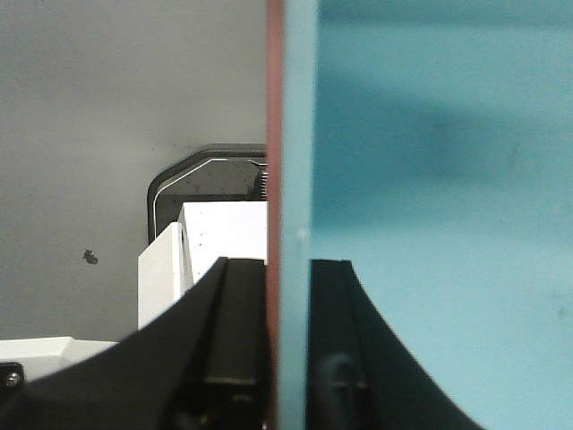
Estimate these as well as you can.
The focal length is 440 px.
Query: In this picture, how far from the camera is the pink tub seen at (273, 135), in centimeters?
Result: I'd say 8.9 cm.
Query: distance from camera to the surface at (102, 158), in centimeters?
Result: It's 99.6 cm away.
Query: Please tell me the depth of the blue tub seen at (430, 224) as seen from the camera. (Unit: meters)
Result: It's roughly 0.185 m from the lens.
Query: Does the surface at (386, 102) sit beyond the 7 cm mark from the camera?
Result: yes
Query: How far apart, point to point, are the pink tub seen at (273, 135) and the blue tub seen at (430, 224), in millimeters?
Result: About 118 mm apart.
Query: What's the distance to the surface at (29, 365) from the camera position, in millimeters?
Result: 530 mm, roughly.
